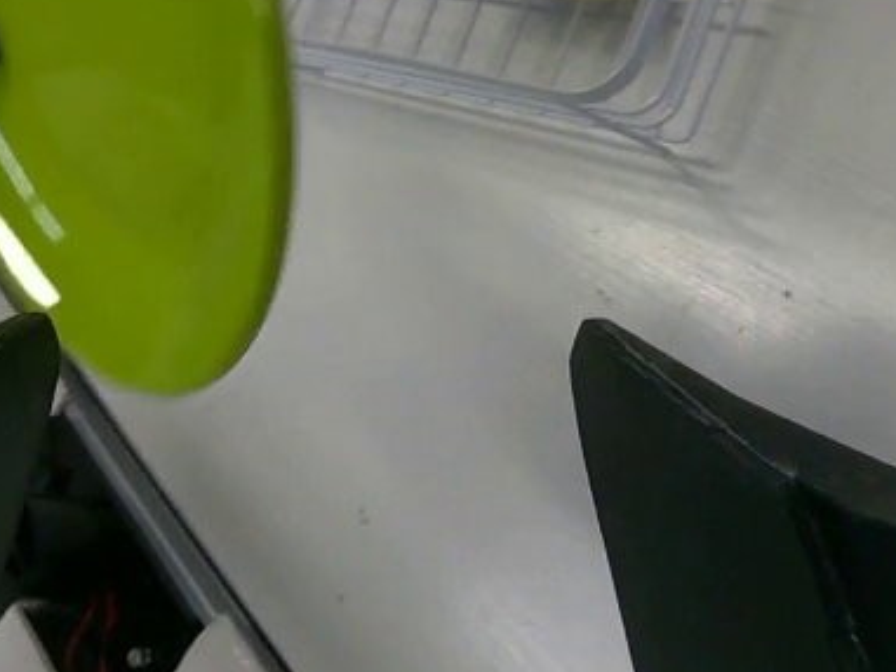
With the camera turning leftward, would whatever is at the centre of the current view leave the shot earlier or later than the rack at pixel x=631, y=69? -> later
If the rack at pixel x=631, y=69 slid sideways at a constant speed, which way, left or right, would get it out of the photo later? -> left
